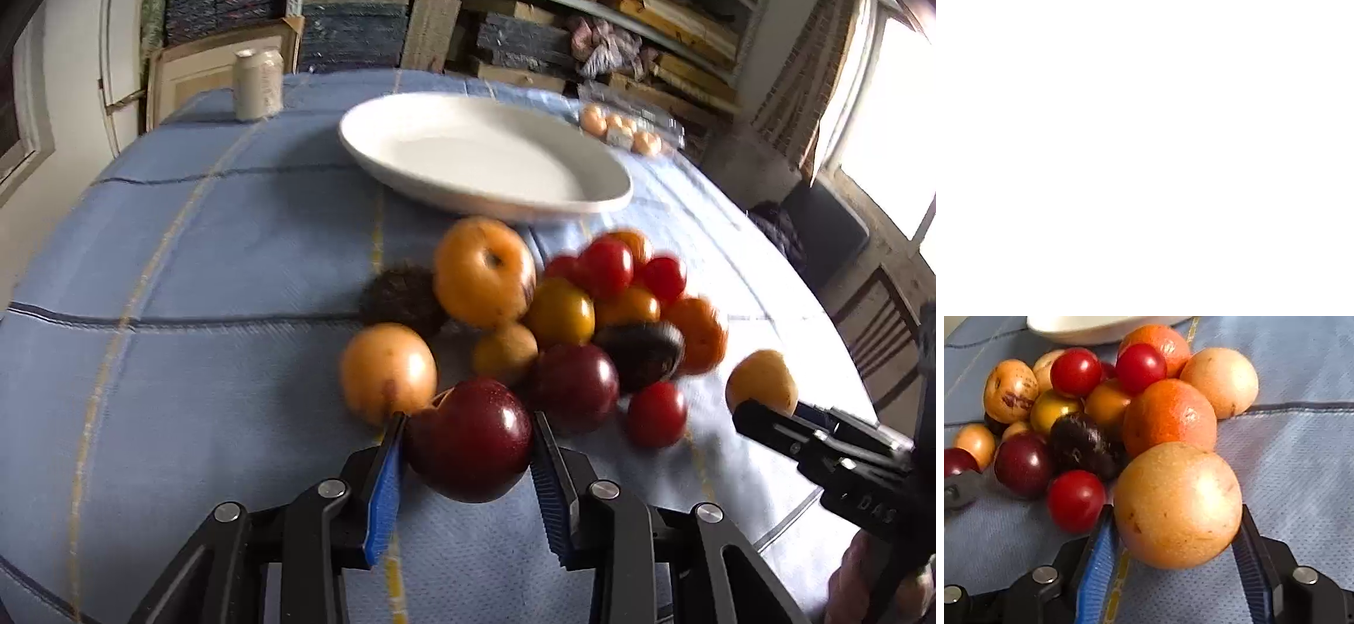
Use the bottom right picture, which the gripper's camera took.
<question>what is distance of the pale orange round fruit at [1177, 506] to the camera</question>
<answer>In camera coordinates, the pale orange round fruit at [1177, 506] has a depth of 9.5 centimeters.</answer>
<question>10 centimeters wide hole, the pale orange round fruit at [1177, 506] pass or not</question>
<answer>Yes.</answer>
